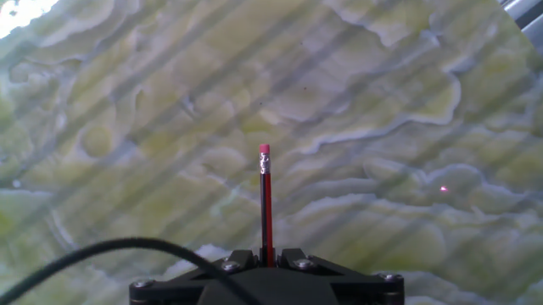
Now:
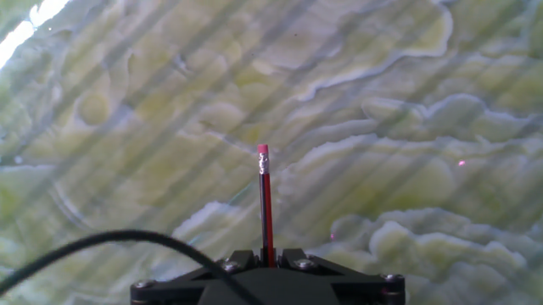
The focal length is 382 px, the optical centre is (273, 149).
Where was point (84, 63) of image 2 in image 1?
[91, 95]
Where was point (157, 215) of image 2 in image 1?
[151, 253]
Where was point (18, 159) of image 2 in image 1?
[16, 183]
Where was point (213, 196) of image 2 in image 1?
[208, 239]
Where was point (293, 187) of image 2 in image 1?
[289, 238]
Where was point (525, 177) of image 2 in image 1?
[515, 251]
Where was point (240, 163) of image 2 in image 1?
[238, 208]
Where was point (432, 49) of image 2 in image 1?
[437, 117]
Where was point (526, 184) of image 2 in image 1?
[515, 257]
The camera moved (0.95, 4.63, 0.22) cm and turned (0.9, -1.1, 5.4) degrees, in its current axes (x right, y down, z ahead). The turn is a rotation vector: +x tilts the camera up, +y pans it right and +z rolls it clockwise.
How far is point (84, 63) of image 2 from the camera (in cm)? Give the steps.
Same point in image 1: (91, 95)
Lens distortion: small
Corrected for the turn = (91, 95) rotated by (-0.9, 1.1, -5.4) degrees = (96, 118)
Parallax in y = 118 - 63 = 55 px
Pixels from centre = 118 - 149 = -31 px
Depth = (focal length * move down - pixels from centre * move ahead) / parallax = (382 * 4.63 - (-31) * 0.22) / 55 = (1768.66 - (-6.82)) / 55 = 1775.48 / 55 = 32.3 cm
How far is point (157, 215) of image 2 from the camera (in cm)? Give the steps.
Same point in image 1: (151, 253)
Lens distortion: small
Corrected for the turn = (151, 253) rotated by (-0.9, 1.1, -5.4) degrees = (169, 270)
Parallax in y = 270 - 215 = 55 px
Pixels from centre = 270 - 149 = 121 px
Depth = (focal length * move down - pixels from centre * move ahead) / parallax = (382 * 4.63 - 121 * 0.22) / 55 = (1768.66 - 26.62) / 55 = 1742.04 / 55 = 31.7 cm
